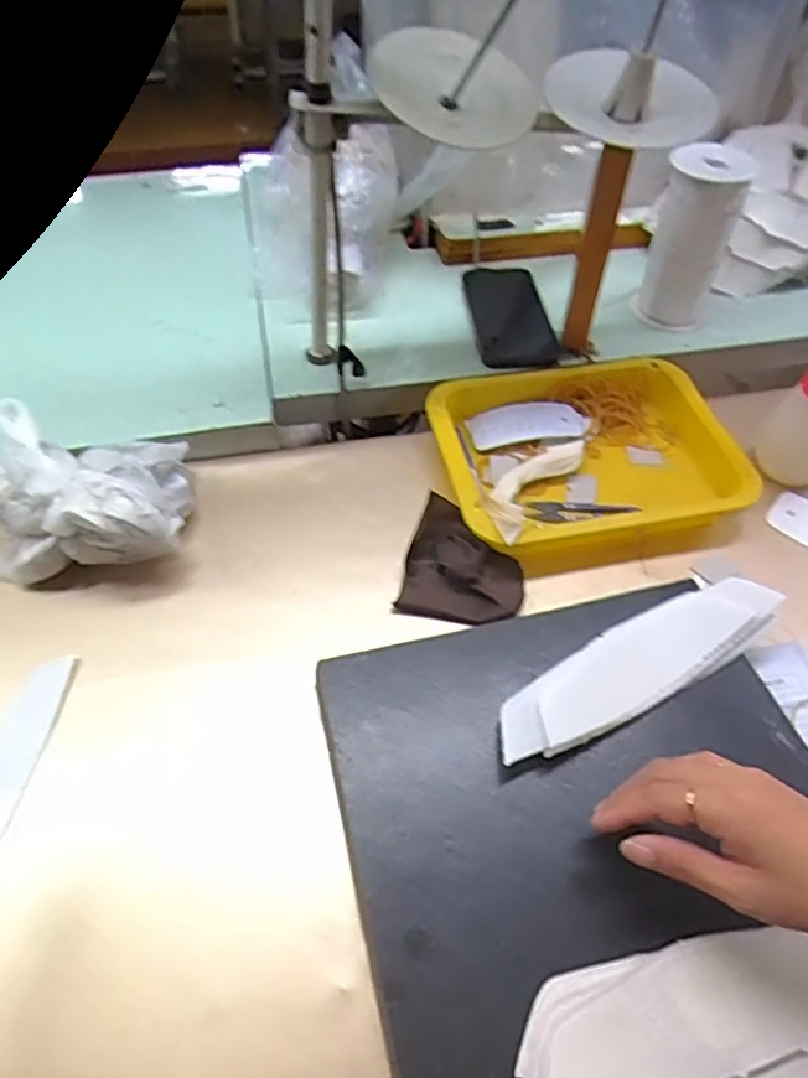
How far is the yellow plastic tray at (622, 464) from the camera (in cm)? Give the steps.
Edge pixels: (451, 487), (733, 438)
Real span ≈ 25.7 cm
Span in the image = √((733 − 451)² + (487 − 438)²) = 286 px
Focal length ≈ 690 px
Distance from the camera = focal length × real span / span in the image = 690 × 25.7 / 286 = 62.0 cm
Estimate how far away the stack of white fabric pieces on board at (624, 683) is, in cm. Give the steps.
Edge pixels: (500, 753), (778, 592)
Real span ≈ 22.1 cm
Span in the image = √((778 − 500)² + (753 − 592)²) = 321 px
Distance from the camera = focal length × real span / span in the image = 690 × 22.1 / 321 = 47.5 cm
